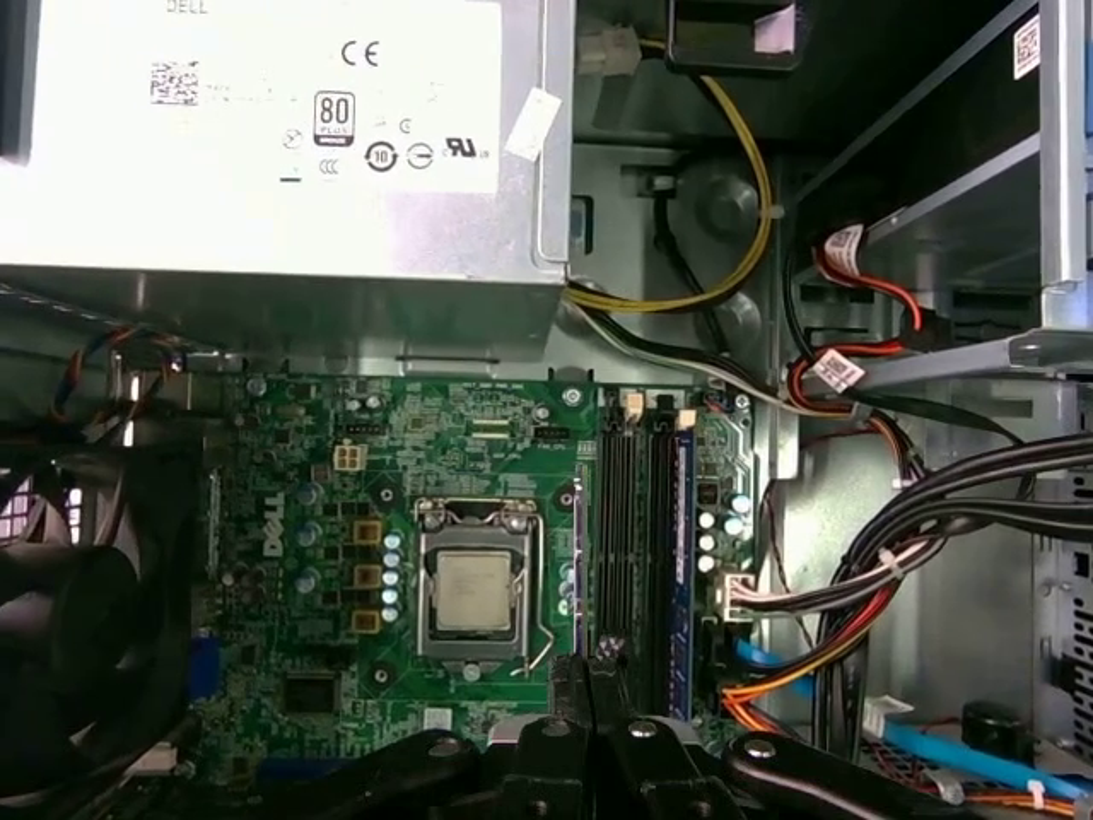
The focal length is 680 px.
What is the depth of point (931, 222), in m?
0.211
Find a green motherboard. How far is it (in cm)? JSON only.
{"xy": [407, 562], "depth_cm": 28.0}
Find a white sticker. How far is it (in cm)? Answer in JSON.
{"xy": [525, 140], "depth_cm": 14.6}
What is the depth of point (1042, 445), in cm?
21.4
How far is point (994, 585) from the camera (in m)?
0.312
